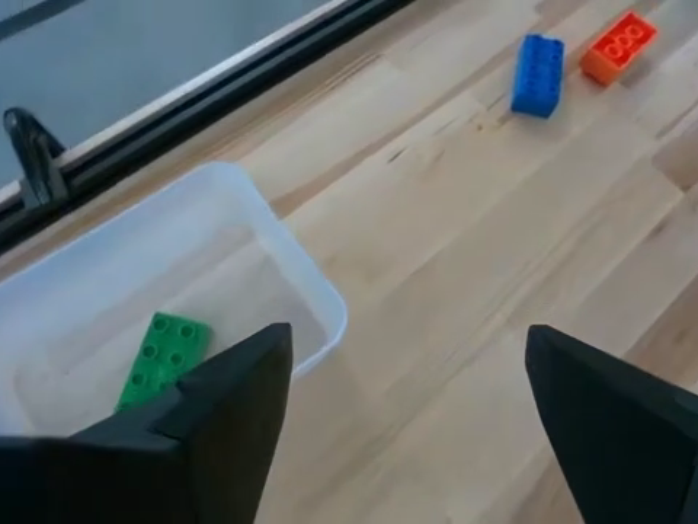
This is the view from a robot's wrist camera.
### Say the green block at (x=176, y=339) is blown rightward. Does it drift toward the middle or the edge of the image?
the middle

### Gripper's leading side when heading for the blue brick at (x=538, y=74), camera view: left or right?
right

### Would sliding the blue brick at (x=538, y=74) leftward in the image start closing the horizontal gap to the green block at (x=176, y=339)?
yes

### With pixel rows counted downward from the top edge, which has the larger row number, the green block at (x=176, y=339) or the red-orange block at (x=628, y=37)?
the green block

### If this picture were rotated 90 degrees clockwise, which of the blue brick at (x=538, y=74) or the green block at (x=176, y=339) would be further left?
the green block

